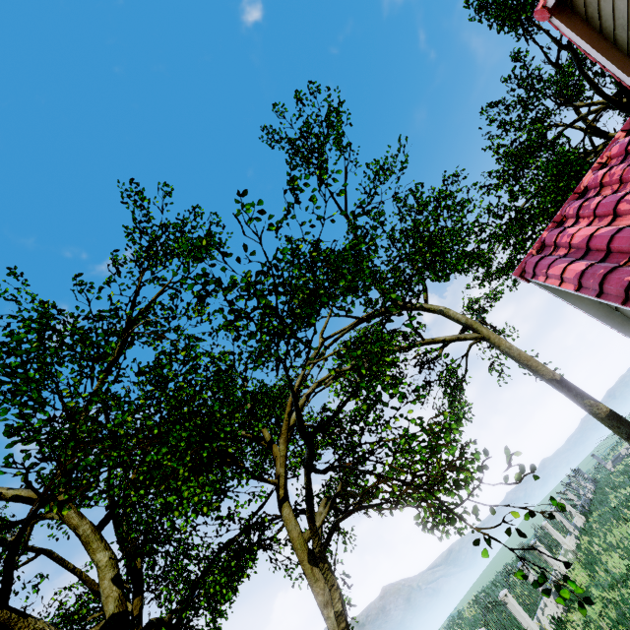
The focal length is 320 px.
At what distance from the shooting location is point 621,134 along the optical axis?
538 cm

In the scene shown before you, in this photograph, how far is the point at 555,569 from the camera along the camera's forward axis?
16906 millimetres

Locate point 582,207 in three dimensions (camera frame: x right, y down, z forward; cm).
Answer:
(451, -182, 532)

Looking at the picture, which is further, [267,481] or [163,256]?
[163,256]

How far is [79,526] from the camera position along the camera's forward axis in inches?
322

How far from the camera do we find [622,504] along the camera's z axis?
1866 centimetres

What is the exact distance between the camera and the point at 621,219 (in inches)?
176

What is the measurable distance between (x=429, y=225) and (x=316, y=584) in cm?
1790

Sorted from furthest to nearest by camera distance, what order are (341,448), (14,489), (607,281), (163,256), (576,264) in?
(341,448), (163,256), (14,489), (576,264), (607,281)

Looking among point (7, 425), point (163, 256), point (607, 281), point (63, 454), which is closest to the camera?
point (607, 281)

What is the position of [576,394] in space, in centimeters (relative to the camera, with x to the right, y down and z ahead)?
(1548, 469, 1866)

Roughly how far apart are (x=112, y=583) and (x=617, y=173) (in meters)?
13.0

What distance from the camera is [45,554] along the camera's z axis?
1184 centimetres

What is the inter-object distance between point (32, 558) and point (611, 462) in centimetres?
4602

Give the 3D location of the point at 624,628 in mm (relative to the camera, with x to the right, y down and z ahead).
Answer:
(9329, 9448, 9492)

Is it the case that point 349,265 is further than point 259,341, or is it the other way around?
point 349,265

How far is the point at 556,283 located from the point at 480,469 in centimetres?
322

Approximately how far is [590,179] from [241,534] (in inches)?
631

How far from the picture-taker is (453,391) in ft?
87.2

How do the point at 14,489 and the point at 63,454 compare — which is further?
the point at 14,489

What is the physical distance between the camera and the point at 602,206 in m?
4.84

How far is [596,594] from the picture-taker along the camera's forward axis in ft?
45.0

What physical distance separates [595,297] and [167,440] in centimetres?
784
